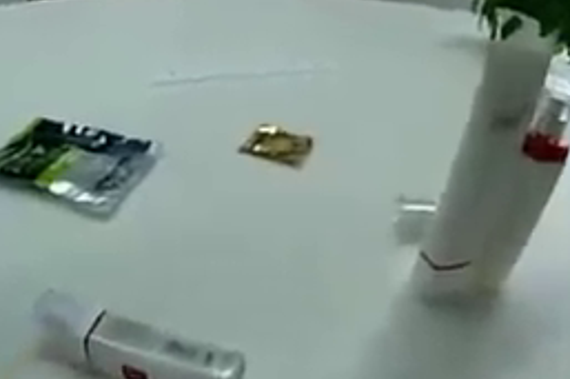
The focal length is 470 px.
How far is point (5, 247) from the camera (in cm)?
30.1
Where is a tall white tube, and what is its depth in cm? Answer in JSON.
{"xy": [480, 193], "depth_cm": 27.5}
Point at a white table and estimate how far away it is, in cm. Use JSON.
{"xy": [240, 60], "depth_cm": 69.3}
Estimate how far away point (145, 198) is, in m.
0.38
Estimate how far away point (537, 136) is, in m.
0.27
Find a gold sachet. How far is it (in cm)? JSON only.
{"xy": [276, 142], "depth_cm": 48.6}
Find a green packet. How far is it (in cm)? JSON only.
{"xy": [67, 162], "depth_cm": 39.1}
